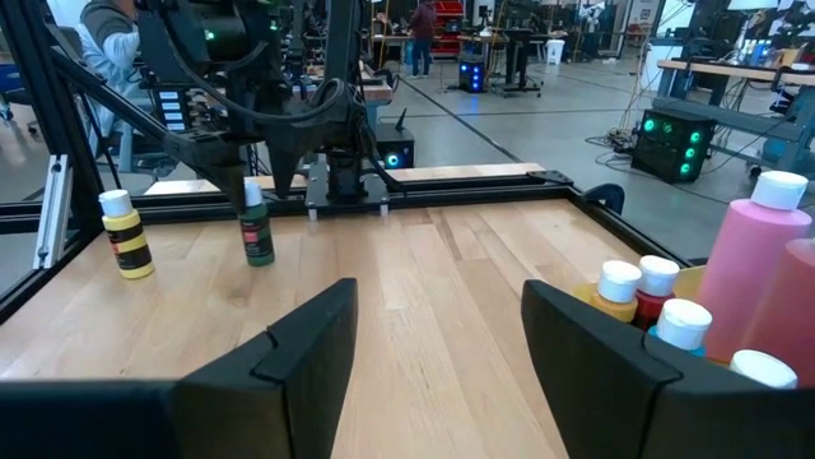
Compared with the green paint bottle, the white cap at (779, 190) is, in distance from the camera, closer.
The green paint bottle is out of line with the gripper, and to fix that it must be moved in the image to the right.
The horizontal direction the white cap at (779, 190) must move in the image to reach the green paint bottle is left.
